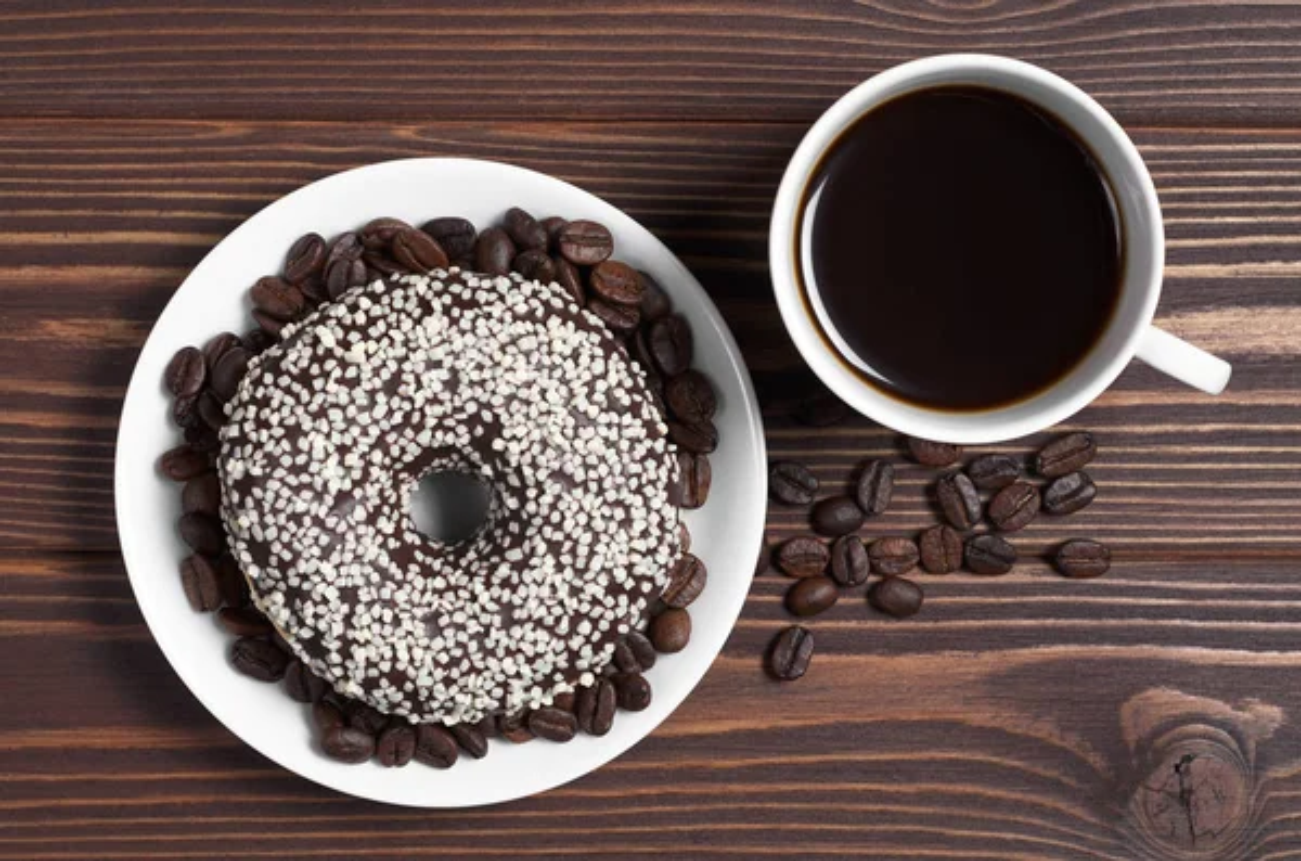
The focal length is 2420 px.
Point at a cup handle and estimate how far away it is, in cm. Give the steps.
Position in the image: (1184, 361)
Edges: (1141, 339), (1228, 382)
Span in pixels = √((1228 - 1141)² + (382 - 339)²) = 97 px
True span ≈ 2.1 cm
Distance = focal length × true span / span in pixels = 2420 × 2.1 / 97 = 52.4 cm
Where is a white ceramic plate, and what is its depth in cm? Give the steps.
Position in the image: (226, 309)
Edges: (142, 354), (733, 621)
Span in pixels = √((733 - 142)² + (621 - 354)²) = 649 px
True span ≈ 15.1 cm
Distance = focal length × true span / span in pixels = 2420 × 15.1 / 649 = 56.3 cm
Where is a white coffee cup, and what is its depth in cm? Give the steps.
Position in the image: (1132, 276)
Edges: (786, 176), (1228, 367)
Span in pixels = √((1228 - 786)² + (367 - 176)²) = 482 px
True span ≈ 10.7 cm
Distance = focal length × true span / span in pixels = 2420 × 10.7 / 482 = 53.7 cm
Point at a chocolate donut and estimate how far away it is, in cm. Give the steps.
Position in the image: (415, 426)
Edges: (254, 361), (636, 621)
Span in pixels = √((636 - 254)² + (621 - 361)²) = 462 px
True span ≈ 10.6 cm
Distance = focal length × true span / span in pixels = 2420 × 10.6 / 462 = 55.5 cm
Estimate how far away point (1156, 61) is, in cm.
59.4
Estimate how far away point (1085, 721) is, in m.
0.606
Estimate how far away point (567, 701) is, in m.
0.573
